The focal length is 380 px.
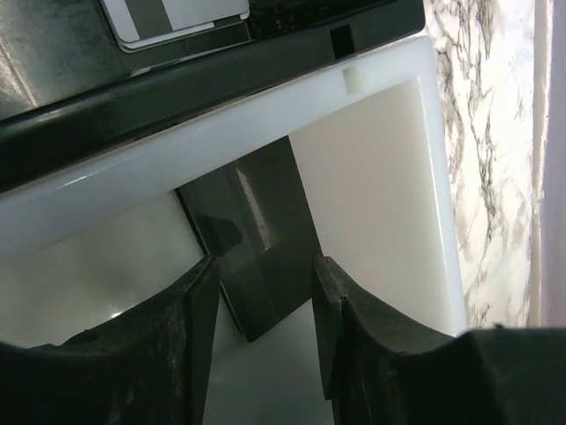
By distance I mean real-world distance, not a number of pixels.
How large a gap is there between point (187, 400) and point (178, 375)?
0.01m

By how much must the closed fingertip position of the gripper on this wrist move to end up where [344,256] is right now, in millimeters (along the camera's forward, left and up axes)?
(26, -34, -1)

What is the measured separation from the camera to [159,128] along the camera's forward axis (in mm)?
74

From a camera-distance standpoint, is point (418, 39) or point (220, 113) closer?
point (220, 113)

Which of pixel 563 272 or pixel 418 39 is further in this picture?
pixel 563 272

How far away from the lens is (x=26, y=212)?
0.06 m

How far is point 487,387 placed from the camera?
3.3cm

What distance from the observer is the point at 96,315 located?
0.14 meters

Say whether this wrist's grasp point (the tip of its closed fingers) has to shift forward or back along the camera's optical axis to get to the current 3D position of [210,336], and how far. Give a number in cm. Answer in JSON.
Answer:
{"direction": "back", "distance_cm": 2.0}

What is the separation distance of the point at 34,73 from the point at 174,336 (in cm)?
9.9

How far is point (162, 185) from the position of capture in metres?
0.07

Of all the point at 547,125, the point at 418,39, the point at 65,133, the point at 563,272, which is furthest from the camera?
the point at 563,272

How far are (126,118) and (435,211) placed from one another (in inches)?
3.96

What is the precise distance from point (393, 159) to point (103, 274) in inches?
4.49

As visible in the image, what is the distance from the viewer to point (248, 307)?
0.579ft

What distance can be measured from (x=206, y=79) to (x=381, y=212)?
0.09m

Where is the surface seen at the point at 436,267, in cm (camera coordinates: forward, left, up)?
(13.7, -5.5, -2.0)

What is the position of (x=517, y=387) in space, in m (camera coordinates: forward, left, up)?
(0.030, -0.019, -0.014)

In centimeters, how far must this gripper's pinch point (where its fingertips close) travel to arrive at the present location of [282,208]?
3.8

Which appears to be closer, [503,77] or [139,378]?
[139,378]

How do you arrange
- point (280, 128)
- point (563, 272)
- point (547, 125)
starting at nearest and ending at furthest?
point (280, 128), point (547, 125), point (563, 272)

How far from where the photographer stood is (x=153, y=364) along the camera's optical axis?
71 mm

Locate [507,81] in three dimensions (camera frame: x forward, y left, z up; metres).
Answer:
(0.292, -0.172, 0.100)

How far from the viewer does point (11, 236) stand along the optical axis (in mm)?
61

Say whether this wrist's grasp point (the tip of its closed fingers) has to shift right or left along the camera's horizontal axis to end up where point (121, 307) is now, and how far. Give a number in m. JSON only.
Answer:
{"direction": "left", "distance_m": 0.057}

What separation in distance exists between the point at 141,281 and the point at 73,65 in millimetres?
82

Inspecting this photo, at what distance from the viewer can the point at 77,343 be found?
0.07m
